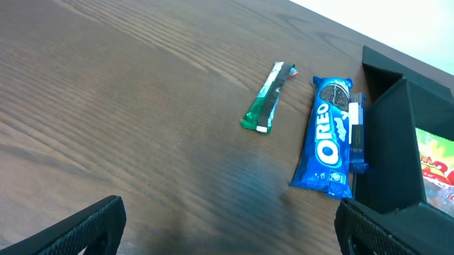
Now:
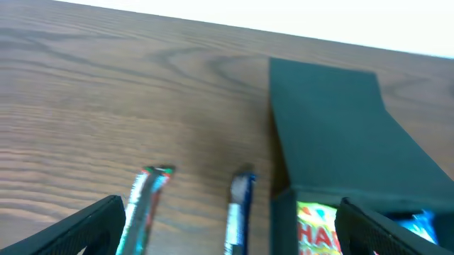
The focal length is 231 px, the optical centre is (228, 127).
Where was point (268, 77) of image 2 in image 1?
[362, 56]
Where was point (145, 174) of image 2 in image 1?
[283, 62]
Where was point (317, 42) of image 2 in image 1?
[397, 52]
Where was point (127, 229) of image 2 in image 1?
[270, 84]
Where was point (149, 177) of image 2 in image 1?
[285, 64]
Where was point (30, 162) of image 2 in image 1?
[189, 33]
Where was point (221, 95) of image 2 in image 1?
[327, 52]
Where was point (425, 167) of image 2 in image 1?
out of view
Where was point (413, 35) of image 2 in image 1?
out of view
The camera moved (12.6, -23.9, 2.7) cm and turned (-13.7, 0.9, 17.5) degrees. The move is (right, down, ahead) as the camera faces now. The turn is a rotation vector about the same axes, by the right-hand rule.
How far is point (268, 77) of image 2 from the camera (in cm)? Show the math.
Match in image 1: (362, 56)
Lens distortion: small
Without the rotation = (362, 56) rotated by (13.7, -0.9, -17.5) degrees = (335, -52)
Disparity in y = -52 - 77 = -129 px
Pixels from centre = -52 - 127 = -179 px
Depth = (focal length * move down - pixels from centre * move ahead) / disparity = (231 * (-23.9) - (-179) * 2.7) / (-129) = (-5520.9 - (-483.3)) / (-129) = -5037.6 / (-129) = 39.1 cm
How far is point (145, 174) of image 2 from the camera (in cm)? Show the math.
Match in image 1: (283, 62)
Lens distortion: small
Without the rotation = (283, 62) rotated by (13.7, -0.9, -17.5) degrees = (252, -17)
Disparity in y = -17 - 174 = -191 px
Pixels from centre = -17 - 127 = -144 px
Depth = (focal length * move down - pixels from centre * move ahead) / disparity = (231 * (-23.9) - (-144) * 2.7) / (-191) = (-5520.9 - (-388.8)) / (-191) = -5132.1 / (-191) = 26.9 cm
